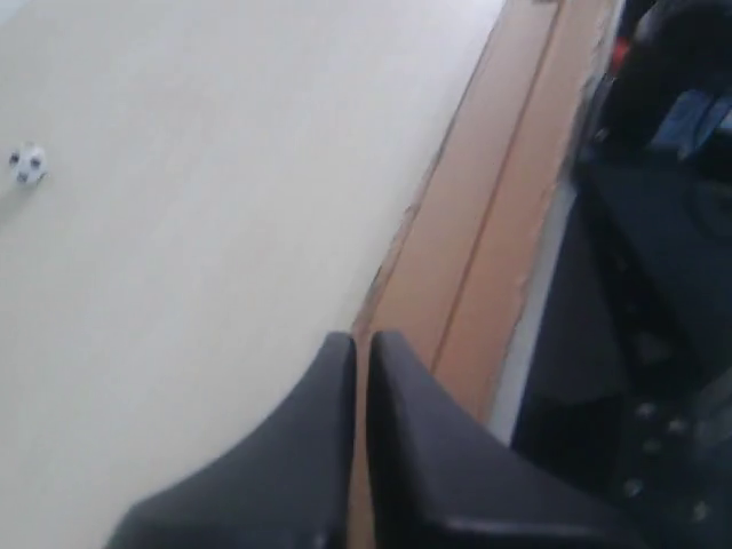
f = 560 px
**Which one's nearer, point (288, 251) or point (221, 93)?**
Point (288, 251)

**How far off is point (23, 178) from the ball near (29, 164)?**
1.9 centimeters

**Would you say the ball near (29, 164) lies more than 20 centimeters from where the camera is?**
Yep

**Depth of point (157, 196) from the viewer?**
55.8 centimeters

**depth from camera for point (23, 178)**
58.0 centimeters

